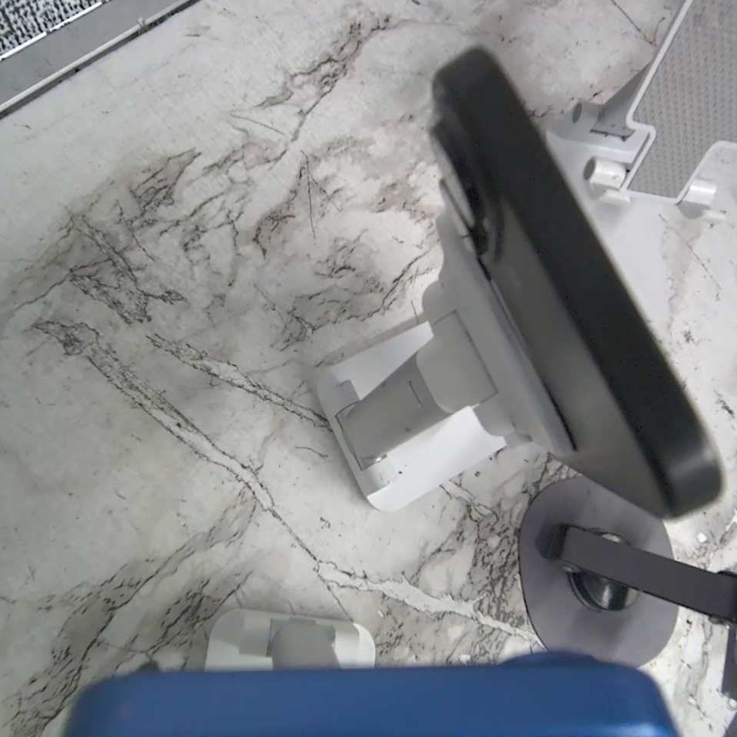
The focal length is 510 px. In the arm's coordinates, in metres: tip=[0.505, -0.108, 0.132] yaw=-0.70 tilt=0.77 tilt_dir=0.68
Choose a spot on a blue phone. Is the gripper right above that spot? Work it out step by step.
Blue phone: at (361, 709)
Where the gripper would land: (295, 625)
Error right in the image ≈ -0.007 m (as if seen from straight overhead; perspective puts the point's pixel right of the landing spot)
Error up in the image ≈ 0.008 m (as if seen from straight overhead; perspective puts the point's pixel below the landing spot)
Image right, in the arm's axes = (cos(yaw), sin(yaw)) = (cos(-0.70), sin(-0.70)) = (0.765, -0.644)
Image up, in the arm's axes = (-sin(yaw), cos(yaw)) = (0.644, 0.765)
Move = error right * image right + error up * image up = -0.007 * (0.765, -0.644) + 0.008 * (0.644, 0.765) = (0.000, 0.011) m
Target = tip + move = (0.505, -0.108) + (0.000, 0.011) = (0.505, -0.097) m
Distance to move = sqrt(0.000^2 + 0.011^2) = 0.011 m
Lined up (within 0.02 m)? 0.011 < 0.02, so yes
